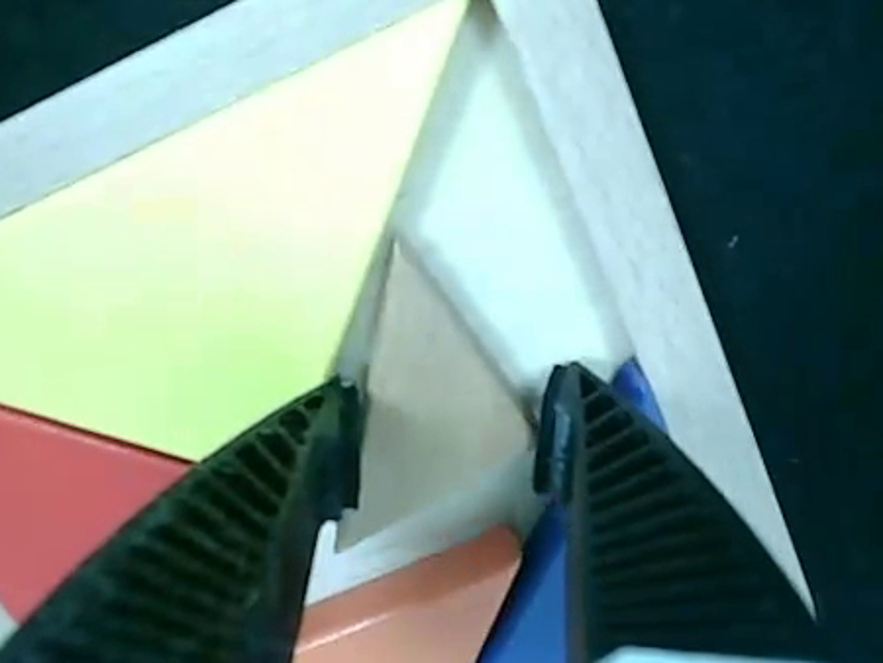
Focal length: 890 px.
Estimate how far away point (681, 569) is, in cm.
9.2
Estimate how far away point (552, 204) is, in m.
0.118
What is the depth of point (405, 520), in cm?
14.1
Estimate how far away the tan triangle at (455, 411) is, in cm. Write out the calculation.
Actual size: about 2.5 cm
Endpoints: (369, 395), (529, 425)
Size in pixels = sqrt((529 - 369)^2 + (425 - 395)^2) = 163 px
Depth = focal length * actual size / size in pixels = 890 * 2.5 / 163 = 13.7 cm
